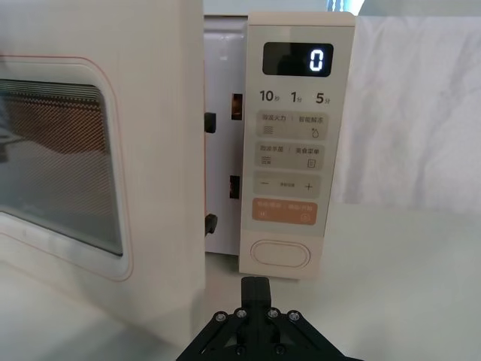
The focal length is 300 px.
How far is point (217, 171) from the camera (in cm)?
28.0
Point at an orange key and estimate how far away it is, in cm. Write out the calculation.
Pixel: (285, 211)
Edges: (252, 208), (315, 214)
Span in the image = √((315 − 252)² + (214 − 208)²) = 63 px
True span ≈ 5.7 cm
Depth = focal length × true span ÷ span in the image = 300 × 5.7 ÷ 63 = 27.1 cm
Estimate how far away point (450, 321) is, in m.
0.27
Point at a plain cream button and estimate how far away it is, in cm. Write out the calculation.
Pixel: (282, 255)
Edges: (250, 250), (309, 256)
Span in the image = √((309 − 250)² + (256 − 250)²) = 59 px
True span ≈ 5.7 cm
Depth = focal length × true span ÷ span in the image = 300 × 5.7 ÷ 59 = 29.0 cm
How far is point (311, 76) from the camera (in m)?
0.23
